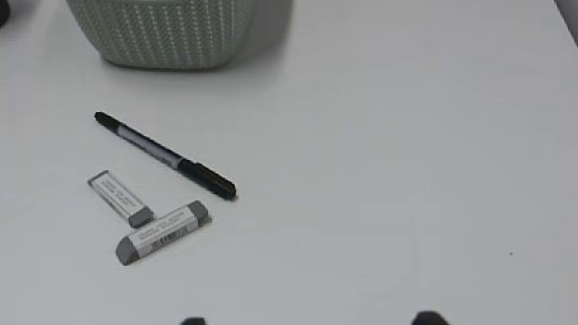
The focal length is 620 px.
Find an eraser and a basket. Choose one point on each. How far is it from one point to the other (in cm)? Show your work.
Eraser: pixel (120, 198), depth ≈ 42.7 cm
Basket: pixel (150, 9), depth ≈ 46.6 cm
Difference in the image plane ≈ 14.4 cm
Depth difference = 46.6 − 42.7 = 3.9 cm
Total distance = √(difference in the image plane² + depth difference²) = √(14.4² + 3.9²) = 14.9 cm
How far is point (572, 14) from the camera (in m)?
0.598
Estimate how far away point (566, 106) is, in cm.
50.2
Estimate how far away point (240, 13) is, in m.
0.496
